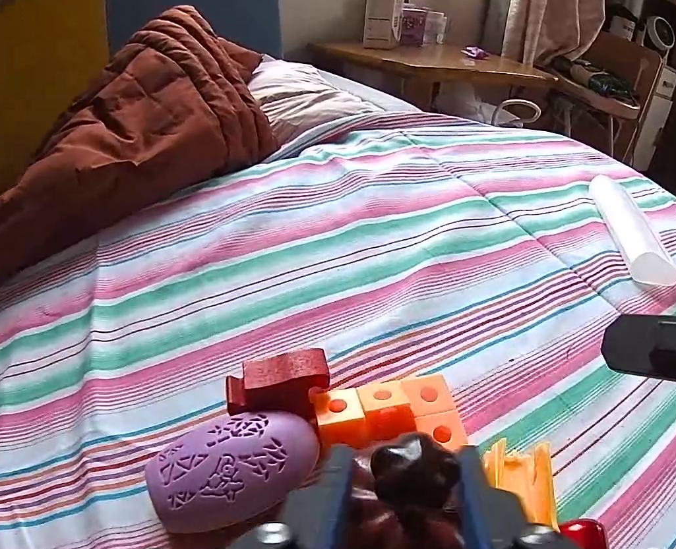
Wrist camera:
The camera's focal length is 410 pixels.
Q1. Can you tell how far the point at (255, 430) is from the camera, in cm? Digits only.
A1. 14.7

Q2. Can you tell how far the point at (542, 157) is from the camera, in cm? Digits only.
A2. 44.6

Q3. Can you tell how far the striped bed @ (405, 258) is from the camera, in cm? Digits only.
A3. 27.6

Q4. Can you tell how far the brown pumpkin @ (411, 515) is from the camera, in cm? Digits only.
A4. 9.4

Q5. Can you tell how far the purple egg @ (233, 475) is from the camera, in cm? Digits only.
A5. 13.3

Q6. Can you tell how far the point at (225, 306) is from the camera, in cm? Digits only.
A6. 23.9

